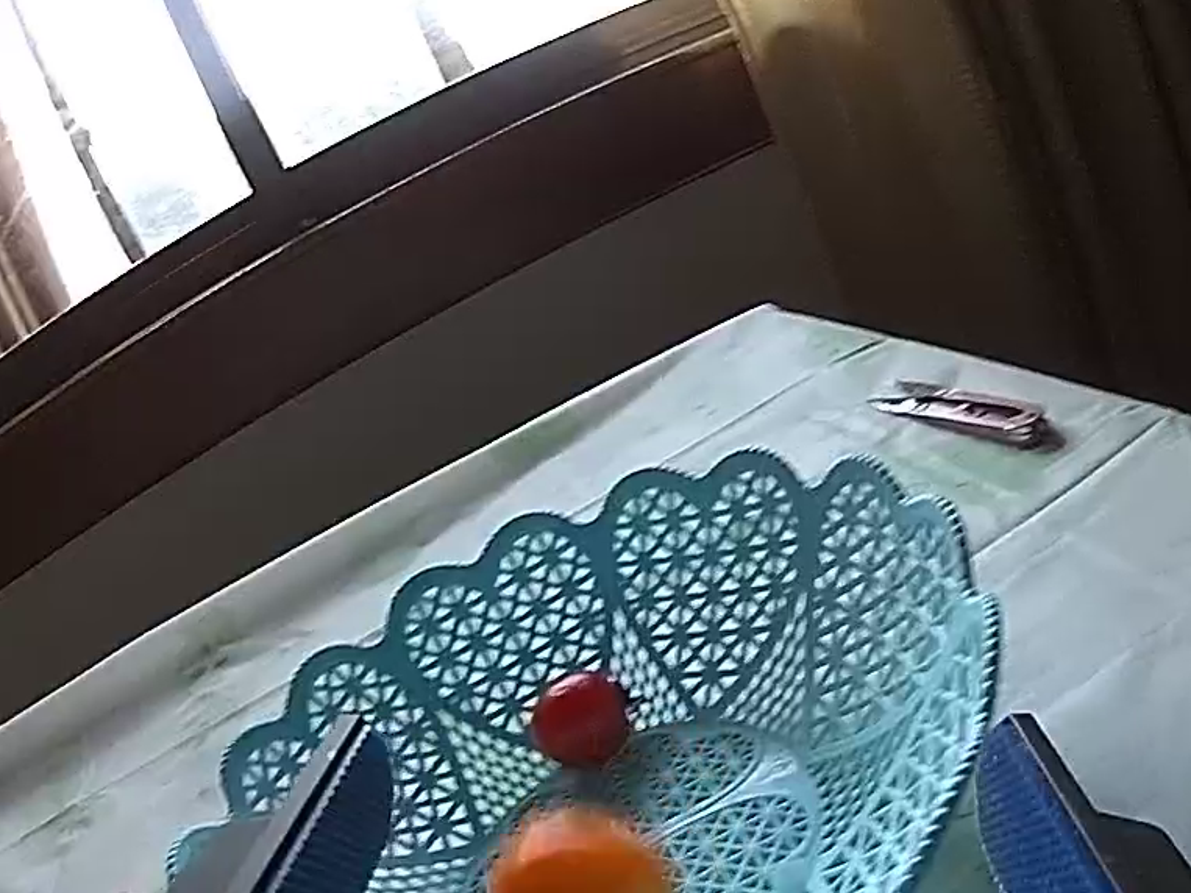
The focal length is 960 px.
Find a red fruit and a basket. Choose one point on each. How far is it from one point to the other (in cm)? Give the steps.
Red fruit: at (579, 718), depth ≈ 26.2 cm
Basket: at (845, 586), depth ≈ 24.9 cm
Offset across the image ≈ 8.1 cm
Depth offset = 26.2 - 24.9 = 1.3 cm
Straight-line distance = √(offset across the image² + depth offset²) = √(8.1² + 1.3²) = 8.2 cm
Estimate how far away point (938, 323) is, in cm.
86.3
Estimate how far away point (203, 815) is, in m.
0.338
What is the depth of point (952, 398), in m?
0.377
